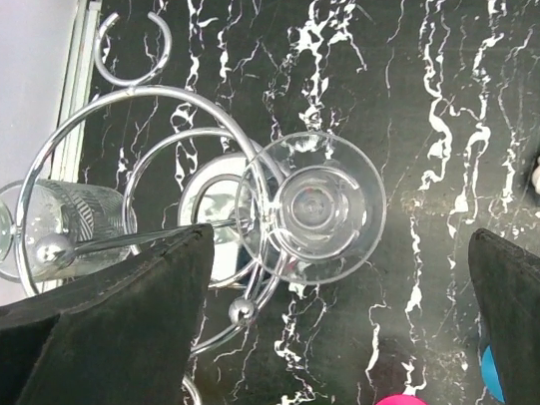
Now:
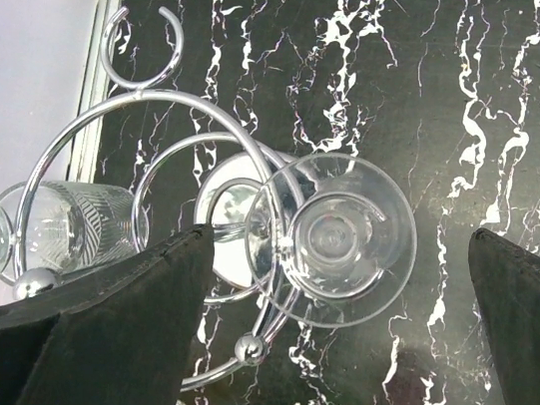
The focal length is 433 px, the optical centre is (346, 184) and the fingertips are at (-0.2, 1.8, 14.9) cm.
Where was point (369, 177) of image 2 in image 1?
[346, 154]
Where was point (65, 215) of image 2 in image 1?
[57, 214]
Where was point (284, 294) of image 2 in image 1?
[275, 259]
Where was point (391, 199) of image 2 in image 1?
[367, 180]
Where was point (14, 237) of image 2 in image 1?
[15, 228]
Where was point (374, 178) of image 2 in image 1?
[351, 155]
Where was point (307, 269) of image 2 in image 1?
[291, 236]
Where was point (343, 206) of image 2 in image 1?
[322, 180]
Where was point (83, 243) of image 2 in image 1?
[77, 237]
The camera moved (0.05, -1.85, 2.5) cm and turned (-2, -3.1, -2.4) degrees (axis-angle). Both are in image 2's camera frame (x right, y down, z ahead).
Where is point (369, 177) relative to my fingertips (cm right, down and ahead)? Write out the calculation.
In image 1: (346, 154)
Lens distortion: small
Corrected for the turn = (346, 154) rotated by (2, 3.1, 2.4) degrees = (371, 139)
Parallax in y = 139 - 177 = -38 px
Pixels from centre = 139 - 184 = -45 px
Depth = (focal length * move down - pixels from centre * move ahead) / parallax = (433 * (-1.85) - (-45) * 2.5) / (-38) = (-801.05 - (-112.5)) / (-38) = -688.55 / (-38) = 18.1 cm
Right of the camera = (x - centre x) * depth / focal length = (369 - 346) * 18.1 / 433 = 1.0 cm
Down from the camera = (y - centre y) * depth / focal length = (177 - 184) * 18.1 / 433 = -0.3 cm
From the fingertips = (right, down, depth) - fingertips = (1.0, -0.3, 18.1) - (-0.2, 1.8, 14.9) = (1.2, -2.1, 3.2) cm
Is that point where the fingertips would close? no
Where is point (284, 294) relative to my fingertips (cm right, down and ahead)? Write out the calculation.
In image 1: (275, 259)
Lens distortion: small
Corrected for the turn = (275, 259) rotated by (2, 3.1, 2.4) degrees = (296, 241)
Parallax in y = 241 - 294 = -53 px
Pixels from centre = 241 - 184 = 57 px
Depth = (focal length * move down - pixels from centre * move ahead) / parallax = (433 * (-1.85) - 57 * 2.5) / (-53) = (-801.05 - 142.5) / (-53) = -943.55 / (-53) = 17.8 cm
Right of the camera = (x - centre x) * depth / focal length = (284 - 346) * 17.8 / 433 = -2.5 cm
Down from the camera = (y - centre y) * depth / focal length = (294 - 184) * 17.8 / 433 = 4.5 cm
From the fingertips = (right, down, depth) - fingertips = (-2.5, 4.5, 17.8) - (-0.2, 1.8, 14.9) = (-2.3, 2.7, 2.9) cm
Is that point where the fingertips would close? no
